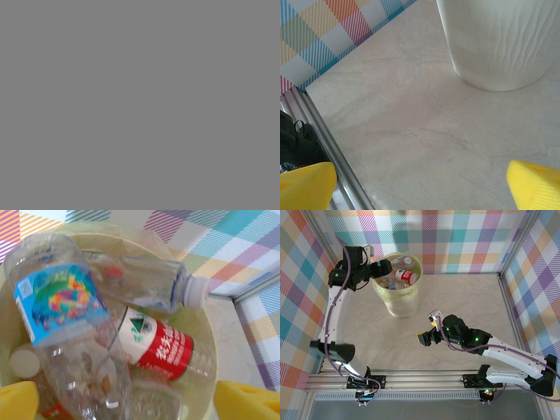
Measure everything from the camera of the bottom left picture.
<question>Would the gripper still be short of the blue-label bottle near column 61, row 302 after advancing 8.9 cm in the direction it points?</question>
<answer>No.</answer>
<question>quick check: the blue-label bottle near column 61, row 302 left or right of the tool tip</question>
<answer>Left.</answer>
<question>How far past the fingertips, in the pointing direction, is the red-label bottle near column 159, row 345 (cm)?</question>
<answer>About 11.6 cm.</answer>
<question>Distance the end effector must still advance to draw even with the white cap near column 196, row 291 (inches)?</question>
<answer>About 4.4 in.</answer>
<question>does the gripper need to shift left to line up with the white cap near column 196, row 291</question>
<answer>No.</answer>
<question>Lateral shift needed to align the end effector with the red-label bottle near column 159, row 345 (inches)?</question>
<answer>1.5 in right.</answer>
